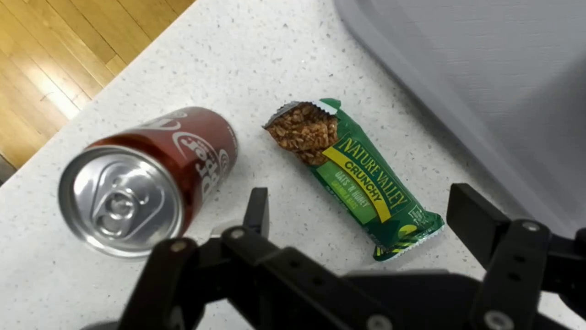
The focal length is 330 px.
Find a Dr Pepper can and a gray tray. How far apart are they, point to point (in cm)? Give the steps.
Dr Pepper can: pixel (141, 179), depth ≈ 13.8 cm
Gray tray: pixel (485, 56), depth ≈ 21.1 cm
Gap across the image ≈ 19.8 cm
Depth gap = 21.1 − 13.8 = 7.3 cm
Straight-line distance = √(gap across the image² + depth gap²) = √(19.8² + 7.3²) = 21.1 cm
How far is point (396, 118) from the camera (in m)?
0.23
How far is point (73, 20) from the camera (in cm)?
104.5
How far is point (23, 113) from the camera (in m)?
1.14
